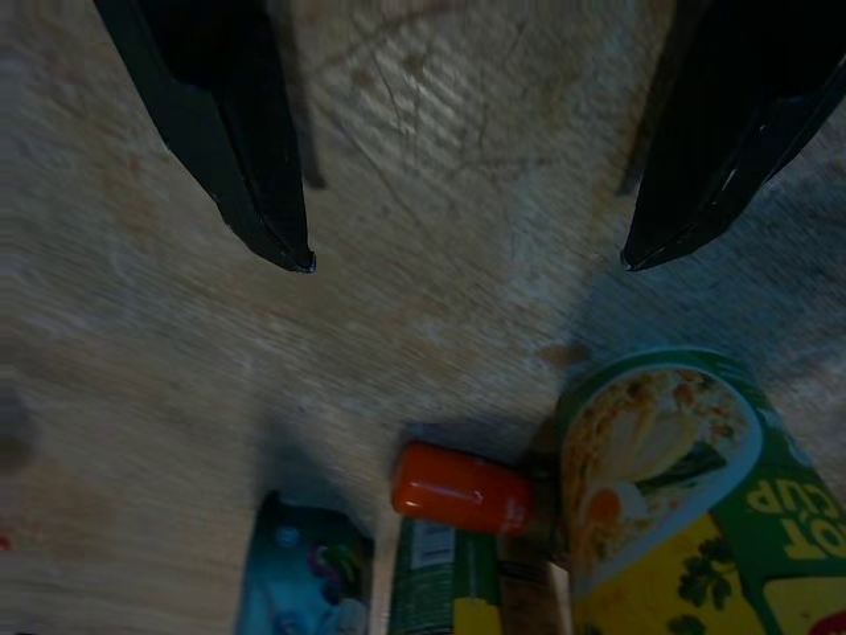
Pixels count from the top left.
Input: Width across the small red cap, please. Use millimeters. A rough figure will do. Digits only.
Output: 28
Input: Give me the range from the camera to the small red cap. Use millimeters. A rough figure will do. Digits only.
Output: 202
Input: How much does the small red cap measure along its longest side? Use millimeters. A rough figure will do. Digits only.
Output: 57
